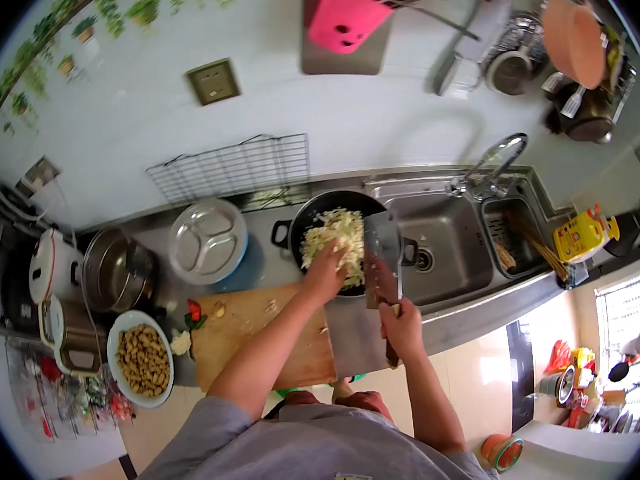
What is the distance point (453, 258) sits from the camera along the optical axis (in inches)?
32.47

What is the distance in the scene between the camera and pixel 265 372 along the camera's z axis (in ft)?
1.084

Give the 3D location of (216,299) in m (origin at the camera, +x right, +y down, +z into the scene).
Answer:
(-0.271, 0.154, 0.595)

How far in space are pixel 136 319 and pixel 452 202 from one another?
1124 millimetres

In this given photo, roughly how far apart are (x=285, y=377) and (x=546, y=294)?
3.043ft

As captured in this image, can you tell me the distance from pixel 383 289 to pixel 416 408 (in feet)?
0.795

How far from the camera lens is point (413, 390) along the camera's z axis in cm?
34.8

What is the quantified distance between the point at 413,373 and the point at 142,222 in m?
0.871

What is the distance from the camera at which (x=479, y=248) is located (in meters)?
0.771

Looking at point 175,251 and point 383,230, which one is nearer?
point 383,230

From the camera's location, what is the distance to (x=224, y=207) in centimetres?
58.5

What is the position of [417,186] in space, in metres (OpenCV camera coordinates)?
(0.318, -0.178, 0.751)

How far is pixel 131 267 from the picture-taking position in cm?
46.0

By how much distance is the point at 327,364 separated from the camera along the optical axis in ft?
1.750

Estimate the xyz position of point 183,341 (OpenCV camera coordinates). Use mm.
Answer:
(-346, 254, 514)

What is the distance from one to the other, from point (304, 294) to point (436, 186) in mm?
573

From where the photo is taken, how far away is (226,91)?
0.359 metres

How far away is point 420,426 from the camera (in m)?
0.319

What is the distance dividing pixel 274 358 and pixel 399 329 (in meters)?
0.211
